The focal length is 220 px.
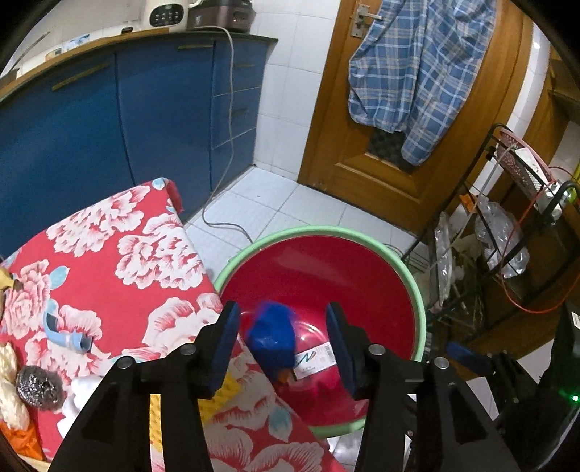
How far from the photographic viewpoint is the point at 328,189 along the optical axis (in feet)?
3.924

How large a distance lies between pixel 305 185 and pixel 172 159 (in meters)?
0.776

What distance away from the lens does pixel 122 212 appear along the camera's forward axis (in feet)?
0.770

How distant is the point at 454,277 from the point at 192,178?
105.7 centimetres

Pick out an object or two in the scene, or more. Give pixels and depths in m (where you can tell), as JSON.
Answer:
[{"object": "blue cloth", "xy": [272, 336]}, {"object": "bench", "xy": [108, 254], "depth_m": 0.194}]

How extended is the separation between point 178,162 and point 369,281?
743 mm

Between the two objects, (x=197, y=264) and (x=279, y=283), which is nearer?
(x=197, y=264)

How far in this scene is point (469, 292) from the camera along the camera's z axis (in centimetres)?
39.4

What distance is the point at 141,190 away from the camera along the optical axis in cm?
26.4

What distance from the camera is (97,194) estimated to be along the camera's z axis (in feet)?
1.439

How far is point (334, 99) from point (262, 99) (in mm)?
383

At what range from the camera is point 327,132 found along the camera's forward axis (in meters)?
0.962

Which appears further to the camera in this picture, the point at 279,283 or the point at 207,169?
the point at 207,169

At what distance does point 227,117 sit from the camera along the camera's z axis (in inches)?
32.31

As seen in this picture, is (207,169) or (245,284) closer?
(245,284)

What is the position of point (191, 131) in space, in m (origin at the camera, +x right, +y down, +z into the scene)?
(-0.338, -0.421, 0.684)

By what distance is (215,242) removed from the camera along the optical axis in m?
0.908

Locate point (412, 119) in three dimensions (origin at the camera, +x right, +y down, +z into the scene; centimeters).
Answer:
(52.1, -52.6, 69.4)
